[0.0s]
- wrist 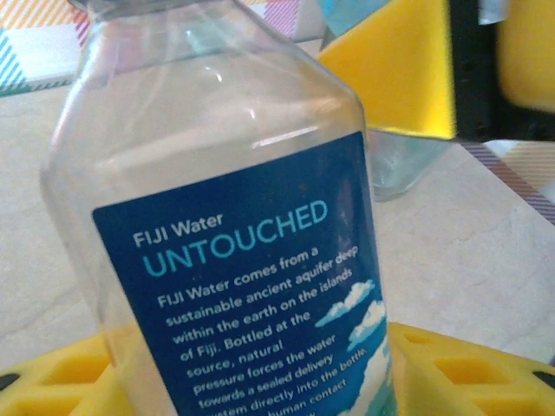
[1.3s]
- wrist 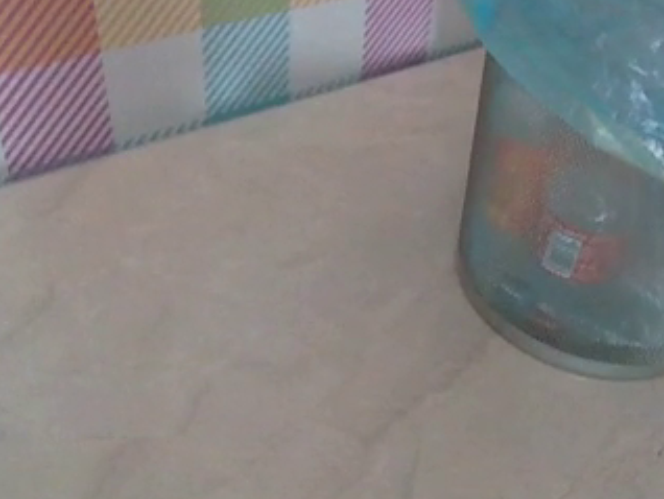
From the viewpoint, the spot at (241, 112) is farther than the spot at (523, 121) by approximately 31 cm.
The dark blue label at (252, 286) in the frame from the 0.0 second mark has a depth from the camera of 5 cm.
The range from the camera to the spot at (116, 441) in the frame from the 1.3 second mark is 50 cm.
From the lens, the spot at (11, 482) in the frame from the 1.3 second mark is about 48 cm away.
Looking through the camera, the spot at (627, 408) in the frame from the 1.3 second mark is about 54 cm away.
